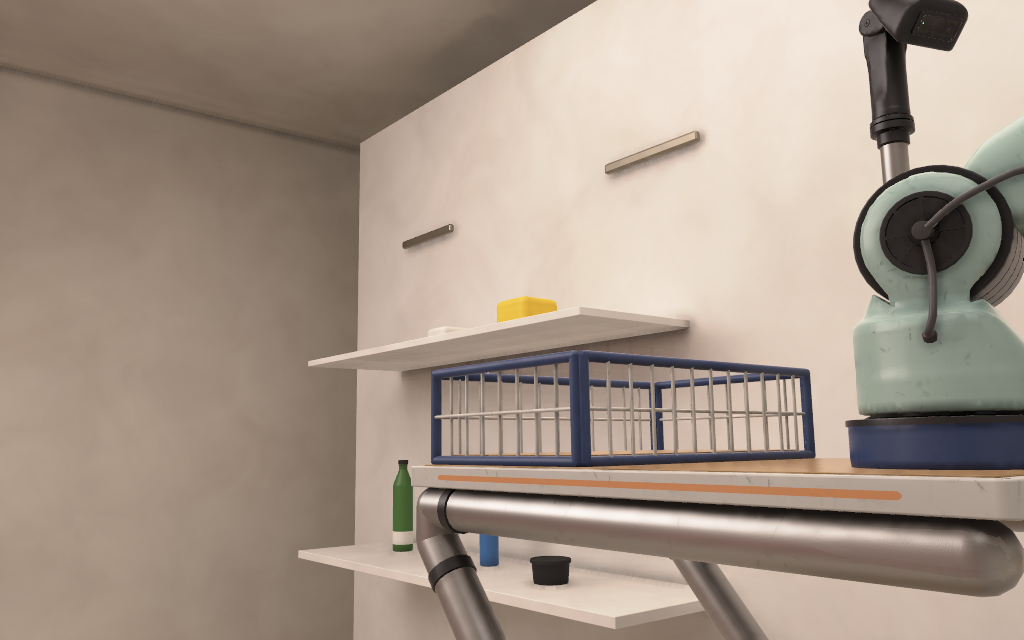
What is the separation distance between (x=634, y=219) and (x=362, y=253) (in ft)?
5.10

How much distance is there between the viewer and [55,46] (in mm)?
3302

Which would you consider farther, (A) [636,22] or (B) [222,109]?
(B) [222,109]

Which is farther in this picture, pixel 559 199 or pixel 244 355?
pixel 244 355

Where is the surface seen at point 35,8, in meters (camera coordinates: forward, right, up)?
(3.017, -1.744, 1.140)

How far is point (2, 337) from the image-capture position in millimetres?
3340

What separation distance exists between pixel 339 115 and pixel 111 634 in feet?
8.29

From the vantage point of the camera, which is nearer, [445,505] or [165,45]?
[445,505]

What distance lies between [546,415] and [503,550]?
0.47m

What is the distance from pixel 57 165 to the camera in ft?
11.64

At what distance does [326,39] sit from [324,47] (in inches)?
2.75

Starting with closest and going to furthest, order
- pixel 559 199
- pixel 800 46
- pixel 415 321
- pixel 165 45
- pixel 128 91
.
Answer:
1. pixel 800 46
2. pixel 559 199
3. pixel 415 321
4. pixel 165 45
5. pixel 128 91

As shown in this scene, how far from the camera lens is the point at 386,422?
320.7 cm

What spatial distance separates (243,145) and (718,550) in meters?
3.88

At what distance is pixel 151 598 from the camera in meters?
3.56

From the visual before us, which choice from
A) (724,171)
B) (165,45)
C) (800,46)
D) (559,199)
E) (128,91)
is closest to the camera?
(800,46)

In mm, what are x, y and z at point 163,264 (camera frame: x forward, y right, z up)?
(3774, -1596, 254)

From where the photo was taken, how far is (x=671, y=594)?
189.3 centimetres

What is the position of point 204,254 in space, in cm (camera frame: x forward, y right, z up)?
(389.7, -145.4, 31.0)

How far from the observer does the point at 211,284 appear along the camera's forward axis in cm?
390.0

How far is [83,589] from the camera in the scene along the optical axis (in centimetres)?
340.7

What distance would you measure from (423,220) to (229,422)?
151.3 centimetres

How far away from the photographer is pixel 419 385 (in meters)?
3.04
